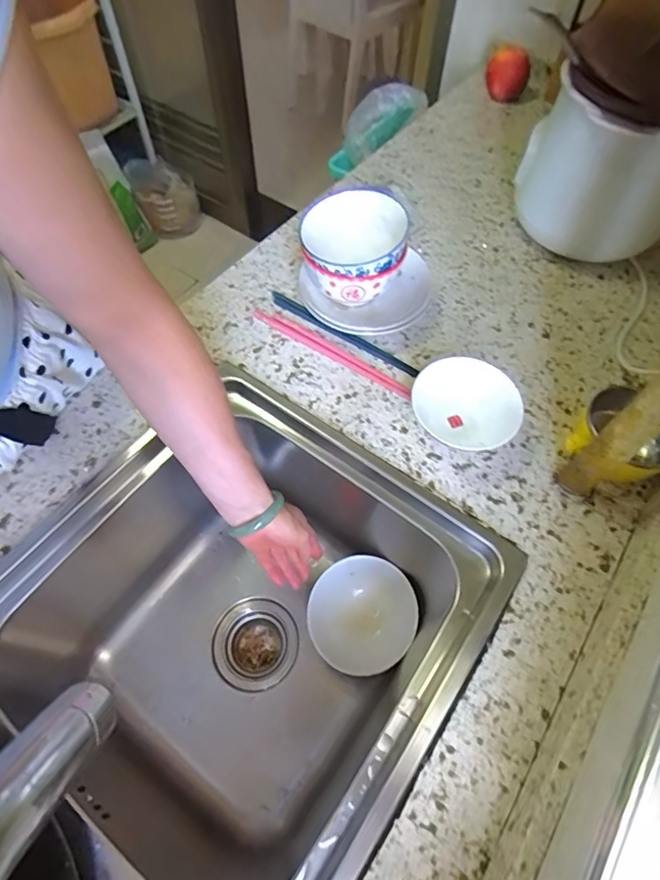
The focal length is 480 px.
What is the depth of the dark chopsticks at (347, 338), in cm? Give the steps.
Edge pixels: (271, 295), (417, 376)
Real size ≈ 21.0 cm
Size in pixels = √((417 - 271)² + (376 - 295)²) = 167 px
Distance = focal length · real size / size in pixels = 480 · 21.0 / 167 = 60.4 cm
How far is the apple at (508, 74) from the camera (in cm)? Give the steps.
Edge pixels: (508, 45), (508, 103)
Real size ≈ 10.7 cm
Size in pixels = 103 - 45 = 58 px
Distance = focal length · real size / size in pixels = 480 · 10.7 / 58 = 88.6 cm
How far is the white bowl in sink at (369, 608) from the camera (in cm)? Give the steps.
Edge pixels: (362, 554), (362, 677)
Real size ≈ 15.6 cm
Size in pixels = 677 - 554 = 123 px
Distance = focal length · real size / size in pixels = 480 · 15.6 / 123 = 60.9 cm
